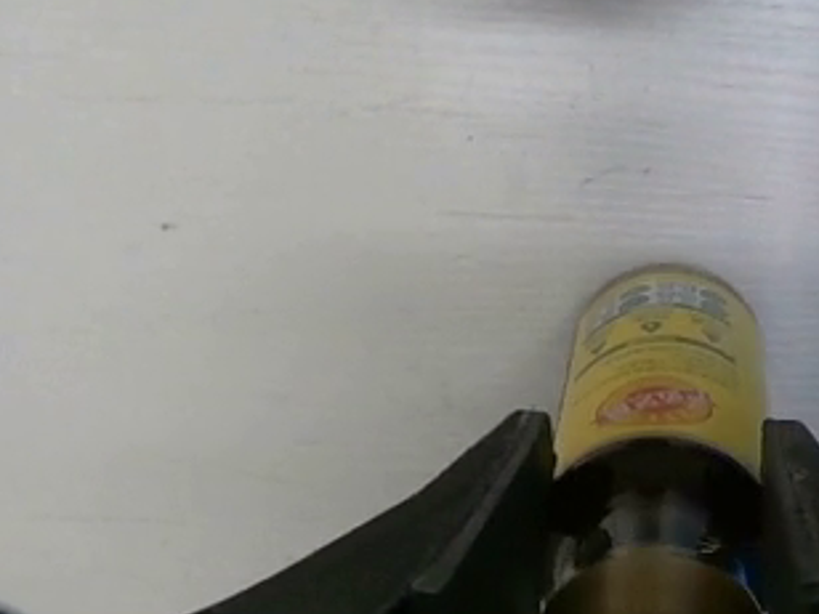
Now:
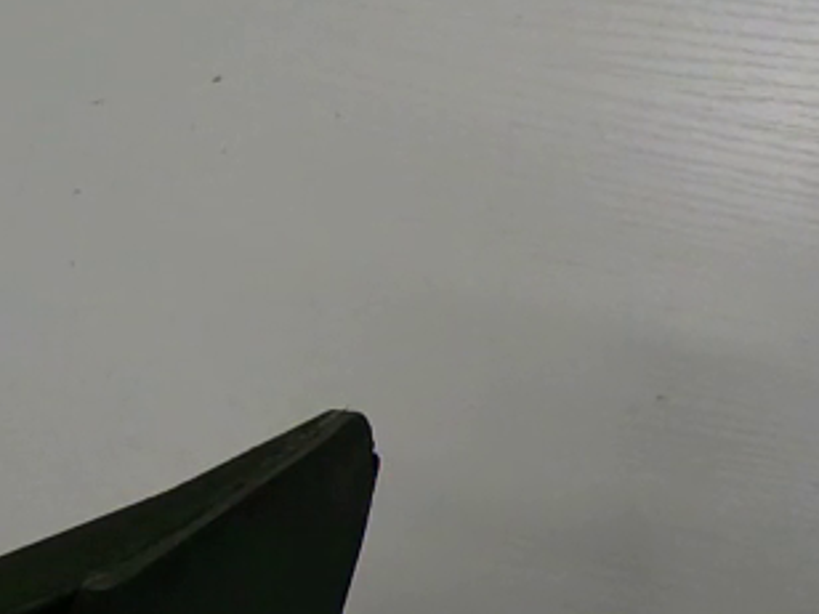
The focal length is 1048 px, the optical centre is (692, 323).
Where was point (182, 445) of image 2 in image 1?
out of view
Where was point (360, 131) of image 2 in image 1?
out of view
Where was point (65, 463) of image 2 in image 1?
out of view
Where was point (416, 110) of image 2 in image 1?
out of view
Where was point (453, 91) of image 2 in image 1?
out of view
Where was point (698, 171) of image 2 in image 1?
out of view
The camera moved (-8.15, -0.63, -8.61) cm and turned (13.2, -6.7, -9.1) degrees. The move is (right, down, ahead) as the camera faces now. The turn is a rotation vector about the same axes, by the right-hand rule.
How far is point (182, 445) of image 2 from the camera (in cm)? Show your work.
Match in image 1: out of view, so can't triangulate
Depth: about 35.3 cm
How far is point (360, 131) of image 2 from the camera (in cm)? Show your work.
Match in image 1: out of view, so can't triangulate
Depth: about 34.7 cm
